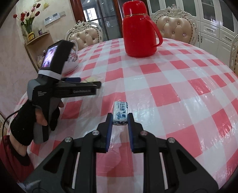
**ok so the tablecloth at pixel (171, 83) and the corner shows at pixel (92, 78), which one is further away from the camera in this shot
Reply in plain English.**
Comparing how far the tablecloth at pixel (171, 83) and the corner shows at pixel (92, 78) are from the camera, the farther is the corner shows.

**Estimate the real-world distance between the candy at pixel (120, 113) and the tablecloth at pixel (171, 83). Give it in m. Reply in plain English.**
The vector from the candy at pixel (120, 113) to the tablecloth at pixel (171, 83) has a length of 0.155m.

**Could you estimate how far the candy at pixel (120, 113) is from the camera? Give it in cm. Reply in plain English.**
From the viewpoint of this photo, the candy at pixel (120, 113) is 12.0cm away.

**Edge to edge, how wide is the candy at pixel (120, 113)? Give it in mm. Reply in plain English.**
The physical width of the candy at pixel (120, 113) comes out to 20mm.

